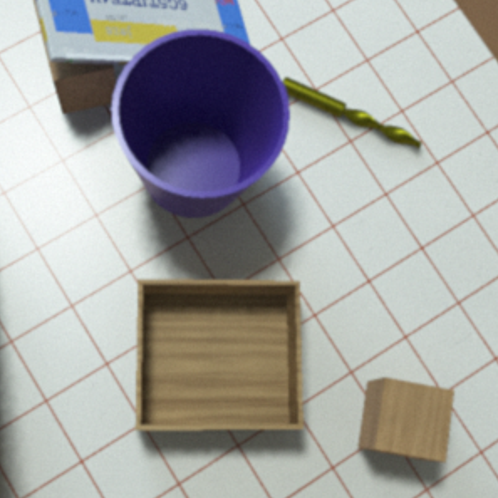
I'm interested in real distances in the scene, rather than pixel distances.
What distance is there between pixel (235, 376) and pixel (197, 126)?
~15 centimeters
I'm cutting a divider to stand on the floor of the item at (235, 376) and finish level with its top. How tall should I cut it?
~3 centimeters
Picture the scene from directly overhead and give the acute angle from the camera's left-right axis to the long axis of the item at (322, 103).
~23 degrees
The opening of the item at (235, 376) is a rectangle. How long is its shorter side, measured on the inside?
~7 centimeters
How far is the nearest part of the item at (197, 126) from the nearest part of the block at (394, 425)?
~12 centimeters
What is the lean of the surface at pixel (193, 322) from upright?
~90 degrees
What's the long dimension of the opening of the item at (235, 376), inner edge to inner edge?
~8 centimeters
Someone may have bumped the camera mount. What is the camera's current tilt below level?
~76 degrees
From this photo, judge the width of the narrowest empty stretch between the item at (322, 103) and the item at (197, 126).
~4 centimeters
